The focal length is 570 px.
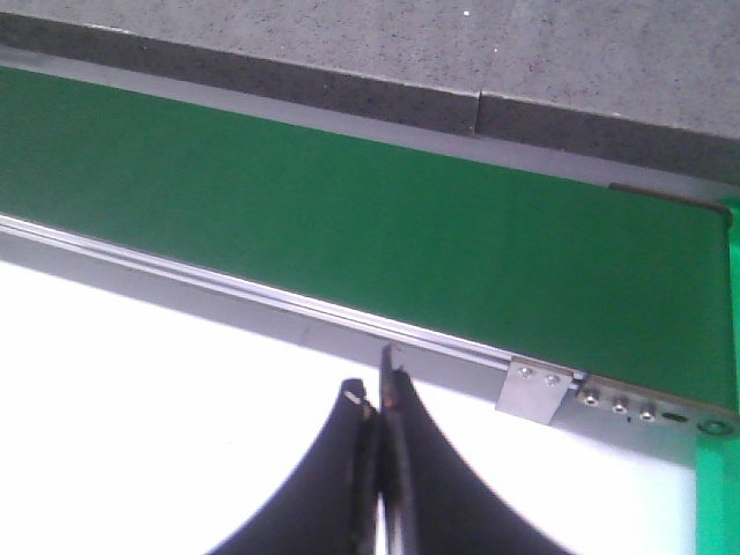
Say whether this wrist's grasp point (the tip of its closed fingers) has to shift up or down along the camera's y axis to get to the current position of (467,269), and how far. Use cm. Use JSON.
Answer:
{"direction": "up", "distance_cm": 2.8}

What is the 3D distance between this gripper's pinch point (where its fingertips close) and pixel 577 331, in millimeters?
241

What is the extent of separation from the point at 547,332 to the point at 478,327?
0.128 feet

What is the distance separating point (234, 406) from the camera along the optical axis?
1.244ft

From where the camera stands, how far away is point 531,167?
45.9 centimetres

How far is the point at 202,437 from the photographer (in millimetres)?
367

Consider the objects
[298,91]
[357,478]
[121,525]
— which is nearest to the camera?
[357,478]

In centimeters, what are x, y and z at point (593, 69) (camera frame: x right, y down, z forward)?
(17.4, -14.9, 44.1)

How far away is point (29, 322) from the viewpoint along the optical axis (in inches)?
16.69

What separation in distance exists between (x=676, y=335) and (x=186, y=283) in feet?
0.984

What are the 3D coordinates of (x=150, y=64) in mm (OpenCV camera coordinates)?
(-190, -176, 506)

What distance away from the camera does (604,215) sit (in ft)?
1.243

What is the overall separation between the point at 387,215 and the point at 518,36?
211 mm

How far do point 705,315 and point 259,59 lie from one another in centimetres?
36.7

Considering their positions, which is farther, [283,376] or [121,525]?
[283,376]

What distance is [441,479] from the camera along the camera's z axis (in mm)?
76

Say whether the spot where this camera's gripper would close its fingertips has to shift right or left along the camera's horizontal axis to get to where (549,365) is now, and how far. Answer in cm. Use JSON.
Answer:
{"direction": "right", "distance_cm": 9.8}

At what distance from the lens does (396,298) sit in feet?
1.128

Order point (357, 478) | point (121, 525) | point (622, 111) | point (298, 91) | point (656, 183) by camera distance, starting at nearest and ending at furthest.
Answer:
1. point (357, 478)
2. point (121, 525)
3. point (622, 111)
4. point (656, 183)
5. point (298, 91)

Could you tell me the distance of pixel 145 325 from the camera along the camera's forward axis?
420 millimetres

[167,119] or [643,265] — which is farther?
[167,119]

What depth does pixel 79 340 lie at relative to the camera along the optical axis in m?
0.413

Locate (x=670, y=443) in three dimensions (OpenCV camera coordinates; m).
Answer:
(0.189, 0.111, 0.357)

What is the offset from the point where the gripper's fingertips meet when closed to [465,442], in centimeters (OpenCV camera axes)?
(6.0, 8.1, 24.5)

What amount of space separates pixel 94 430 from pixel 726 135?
46.4 centimetres

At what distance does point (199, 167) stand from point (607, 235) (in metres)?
0.286
